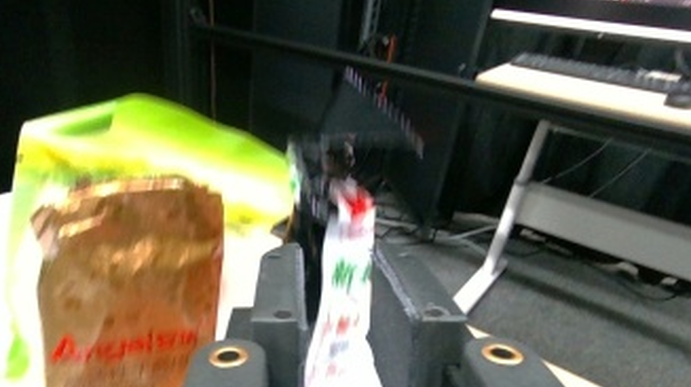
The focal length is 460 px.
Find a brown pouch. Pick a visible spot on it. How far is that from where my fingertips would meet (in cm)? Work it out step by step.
Where the fingertips would meet: at (333, 276), depth ~ 11.2 cm
Brown pouch: at (132, 233), depth ~ 19.4 cm
Ahead = object depth - fingertip depth = 19.4 - 11.2 = 8.2 cm
Right of the fingertips ~ -7.8 cm
Down from the fingertips ~ -1.3 cm
Total distance = sqrt(ahead**2 + right**2 + down**2) = sqrt(8.2**2 + (-7.8)**2 + (-1.3)**2) = 11.4 cm
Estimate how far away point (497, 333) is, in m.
1.442
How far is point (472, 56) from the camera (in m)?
1.420
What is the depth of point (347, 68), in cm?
113.0
